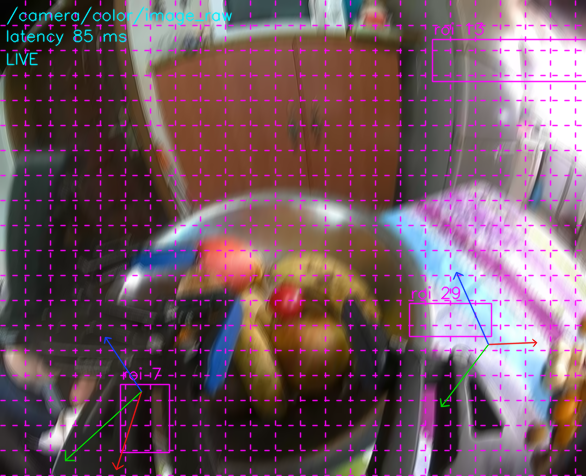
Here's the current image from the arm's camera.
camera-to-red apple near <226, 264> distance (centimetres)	19.2
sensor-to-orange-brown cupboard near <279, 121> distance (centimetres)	60.1
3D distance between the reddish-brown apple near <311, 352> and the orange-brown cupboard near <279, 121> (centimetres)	64.0
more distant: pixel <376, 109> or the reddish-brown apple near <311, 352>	pixel <376, 109>
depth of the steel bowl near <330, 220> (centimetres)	24.1
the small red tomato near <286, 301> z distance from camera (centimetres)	17.0
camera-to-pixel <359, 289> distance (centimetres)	17.5
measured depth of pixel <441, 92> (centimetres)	51.8
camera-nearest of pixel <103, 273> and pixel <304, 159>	pixel <103, 273>
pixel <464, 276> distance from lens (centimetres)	22.3
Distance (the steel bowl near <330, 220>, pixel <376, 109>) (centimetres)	66.6
